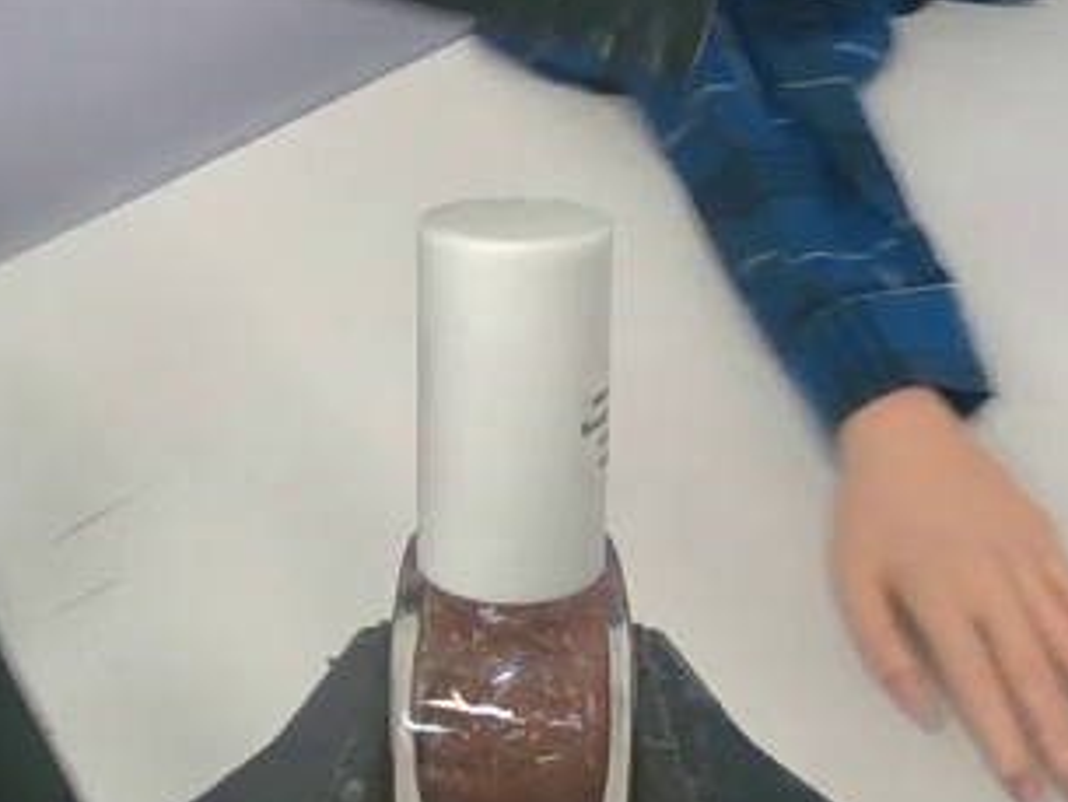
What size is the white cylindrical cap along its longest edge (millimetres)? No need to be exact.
34 millimetres
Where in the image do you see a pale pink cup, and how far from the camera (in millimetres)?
I don't see a pale pink cup.
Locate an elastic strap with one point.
I don't see an elastic strap.
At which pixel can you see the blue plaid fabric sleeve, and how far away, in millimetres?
807,169, 688 millimetres
